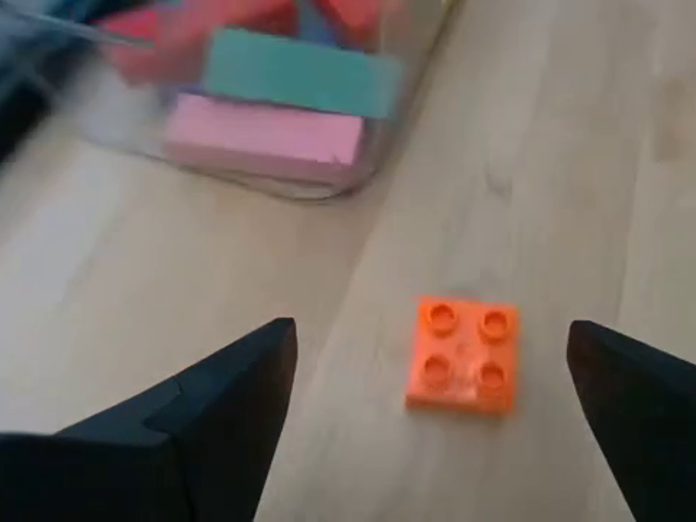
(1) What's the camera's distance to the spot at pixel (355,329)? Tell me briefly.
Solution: The depth of the spot at pixel (355,329) is 6.4 in.
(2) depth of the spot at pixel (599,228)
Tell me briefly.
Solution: The depth of the spot at pixel (599,228) is 6.8 in.
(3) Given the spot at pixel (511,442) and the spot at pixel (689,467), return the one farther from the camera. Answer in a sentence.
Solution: Of the spot at pixel (511,442) and the spot at pixel (689,467), the more distant from the viewpoint is the spot at pixel (511,442).
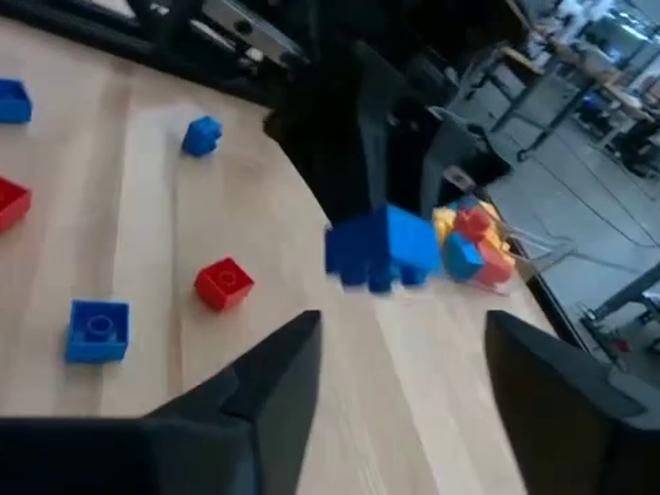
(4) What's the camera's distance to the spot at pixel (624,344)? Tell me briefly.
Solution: The depth of the spot at pixel (624,344) is 104.7 in.
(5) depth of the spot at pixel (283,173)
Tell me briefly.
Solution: The depth of the spot at pixel (283,173) is 20.9 in.
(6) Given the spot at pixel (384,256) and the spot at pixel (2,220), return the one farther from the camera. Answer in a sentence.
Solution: Of the spot at pixel (384,256) and the spot at pixel (2,220), the more distant from the viewpoint is the spot at pixel (2,220).
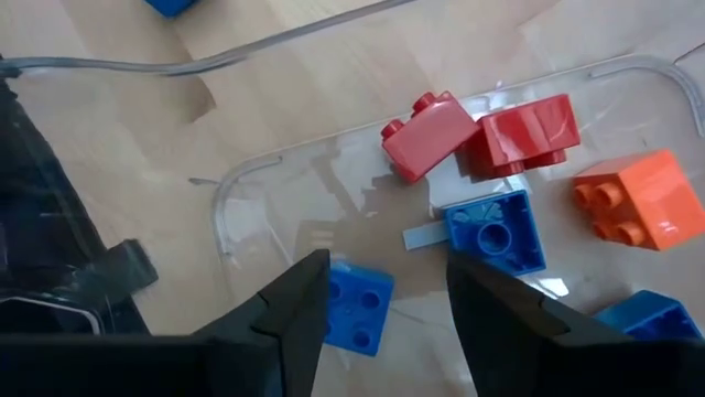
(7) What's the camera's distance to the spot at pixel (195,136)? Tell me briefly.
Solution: The depth of the spot at pixel (195,136) is 7.1 in.
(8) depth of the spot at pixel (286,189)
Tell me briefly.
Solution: The depth of the spot at pixel (286,189) is 6.9 in.
